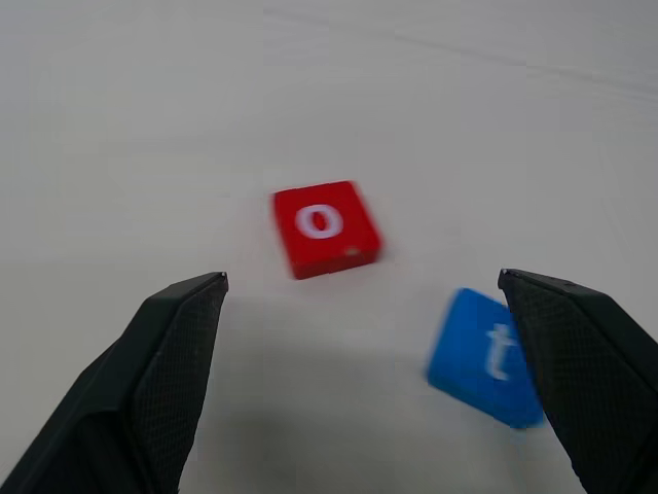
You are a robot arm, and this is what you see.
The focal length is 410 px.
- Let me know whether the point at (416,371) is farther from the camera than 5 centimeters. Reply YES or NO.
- YES
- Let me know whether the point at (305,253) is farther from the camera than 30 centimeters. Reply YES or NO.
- NO
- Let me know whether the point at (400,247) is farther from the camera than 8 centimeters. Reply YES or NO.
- YES
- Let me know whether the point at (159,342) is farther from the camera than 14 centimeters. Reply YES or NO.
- NO
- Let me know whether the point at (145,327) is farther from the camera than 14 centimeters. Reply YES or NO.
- NO
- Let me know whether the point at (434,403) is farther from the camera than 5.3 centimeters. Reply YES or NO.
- YES
